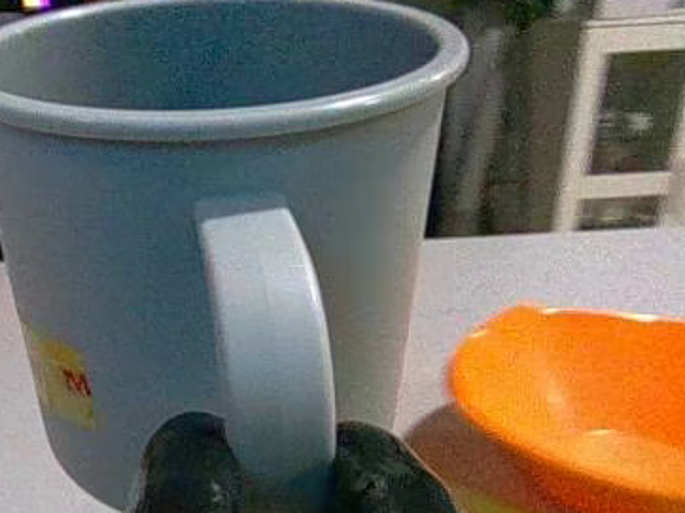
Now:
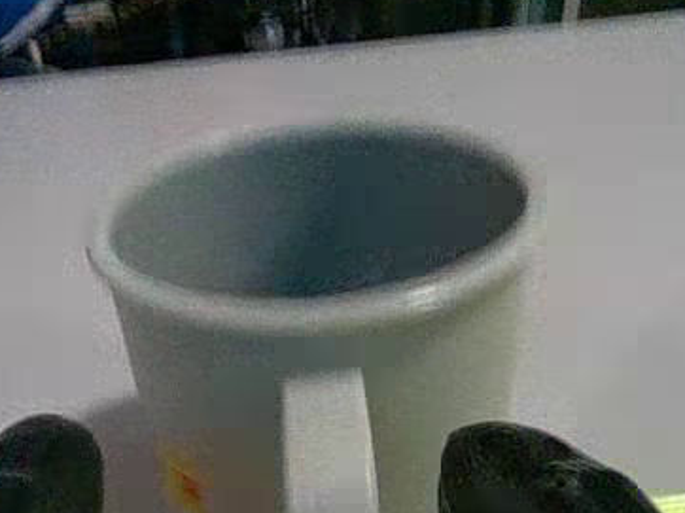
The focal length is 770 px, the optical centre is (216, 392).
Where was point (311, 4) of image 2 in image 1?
hidden
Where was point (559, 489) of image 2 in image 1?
on the gripper
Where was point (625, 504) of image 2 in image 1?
on the gripper
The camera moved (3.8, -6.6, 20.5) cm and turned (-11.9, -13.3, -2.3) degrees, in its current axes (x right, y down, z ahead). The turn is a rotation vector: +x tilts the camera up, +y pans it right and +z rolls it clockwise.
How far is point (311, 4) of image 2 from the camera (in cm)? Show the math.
In image 1: hidden, so can't triangulate
Depth by eye ≈ 68.5 cm
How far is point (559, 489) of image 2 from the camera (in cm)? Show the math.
In image 1: it moves with the camera, so can't triangulate
Depth by eye ≈ 7.5 cm
